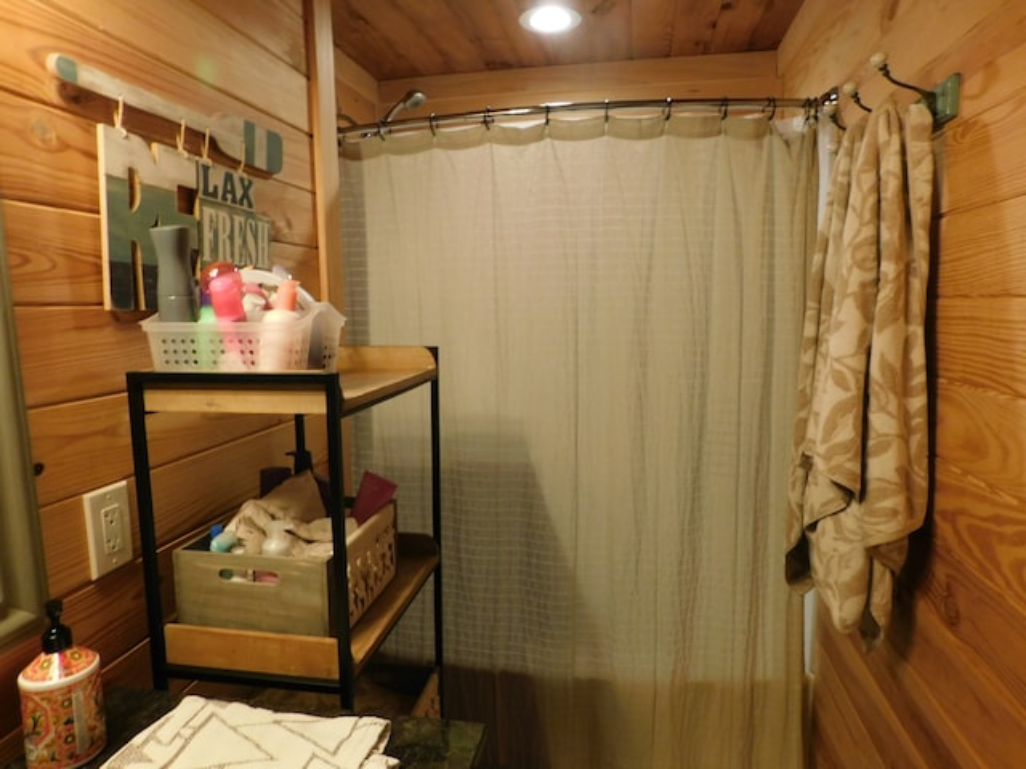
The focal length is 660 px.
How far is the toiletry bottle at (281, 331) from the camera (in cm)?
91.0
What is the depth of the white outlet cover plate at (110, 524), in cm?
97.4
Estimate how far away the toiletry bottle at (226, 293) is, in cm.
91.9
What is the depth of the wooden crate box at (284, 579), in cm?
99.2
